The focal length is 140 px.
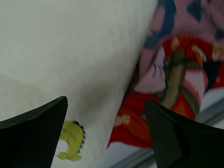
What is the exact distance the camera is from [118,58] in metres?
0.203

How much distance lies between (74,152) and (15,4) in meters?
0.226

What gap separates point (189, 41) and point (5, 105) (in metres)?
0.322

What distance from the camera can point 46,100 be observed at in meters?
0.195

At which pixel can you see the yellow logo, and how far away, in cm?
(71,143), 19.7 cm

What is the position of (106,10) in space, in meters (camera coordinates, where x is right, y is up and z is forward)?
(-0.008, 0.101, 0.196)

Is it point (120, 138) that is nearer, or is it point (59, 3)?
point (59, 3)

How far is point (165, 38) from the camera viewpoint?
236 mm

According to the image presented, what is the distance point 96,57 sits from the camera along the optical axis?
19.8 cm

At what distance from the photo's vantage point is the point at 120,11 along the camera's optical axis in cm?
19.8

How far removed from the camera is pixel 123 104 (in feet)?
0.767

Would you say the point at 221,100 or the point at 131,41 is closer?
the point at 131,41

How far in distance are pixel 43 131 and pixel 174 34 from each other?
0.241 m

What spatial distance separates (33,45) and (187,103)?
245 mm

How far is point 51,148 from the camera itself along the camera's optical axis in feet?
0.371

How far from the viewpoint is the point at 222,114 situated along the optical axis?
0.344 metres

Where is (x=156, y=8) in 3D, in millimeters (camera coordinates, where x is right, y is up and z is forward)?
(69, 117, 221)

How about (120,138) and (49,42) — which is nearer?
(49,42)
